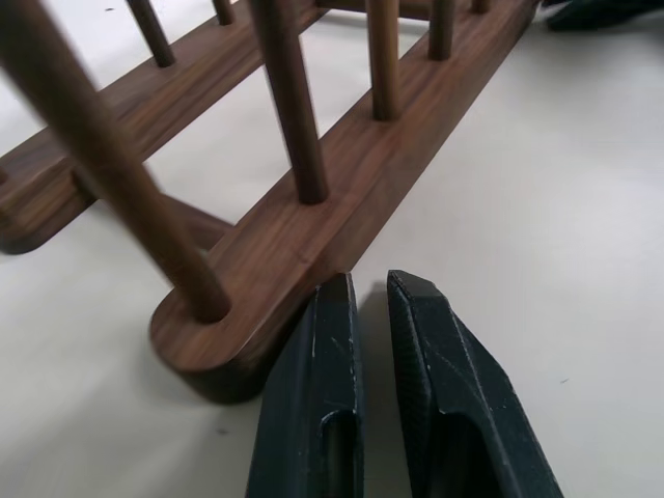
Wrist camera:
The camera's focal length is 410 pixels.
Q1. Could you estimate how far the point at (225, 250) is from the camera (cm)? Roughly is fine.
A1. 10 centimeters

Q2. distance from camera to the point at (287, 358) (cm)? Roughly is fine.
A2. 7 centimeters

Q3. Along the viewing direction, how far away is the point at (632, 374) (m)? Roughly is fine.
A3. 0.09 meters

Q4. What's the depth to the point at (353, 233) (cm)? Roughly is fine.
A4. 11 centimeters

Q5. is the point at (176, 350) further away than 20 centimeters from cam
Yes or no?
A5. No

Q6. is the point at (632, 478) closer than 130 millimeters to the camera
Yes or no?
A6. Yes

